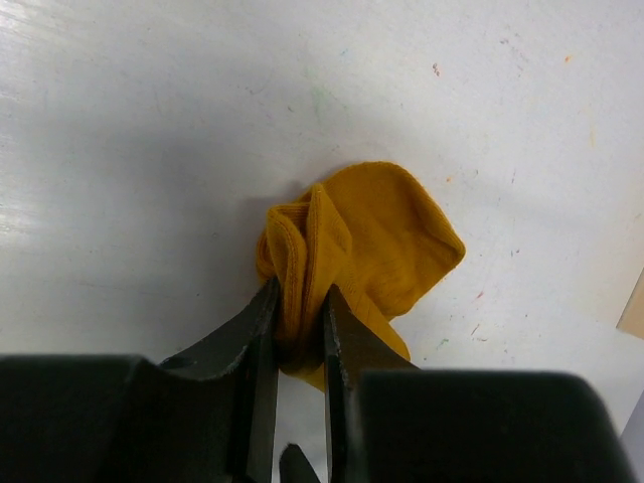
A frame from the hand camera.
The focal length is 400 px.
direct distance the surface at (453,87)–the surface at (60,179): 16.8 centimetres
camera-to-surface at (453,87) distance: 18.8 centimetres
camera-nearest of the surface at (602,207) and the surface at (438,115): the surface at (438,115)
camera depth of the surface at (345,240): 16.3 centimetres
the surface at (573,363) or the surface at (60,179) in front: the surface at (60,179)
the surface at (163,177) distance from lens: 13.3 centimetres
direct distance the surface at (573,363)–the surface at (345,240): 35.1 centimetres
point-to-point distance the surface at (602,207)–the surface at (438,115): 21.2 centimetres
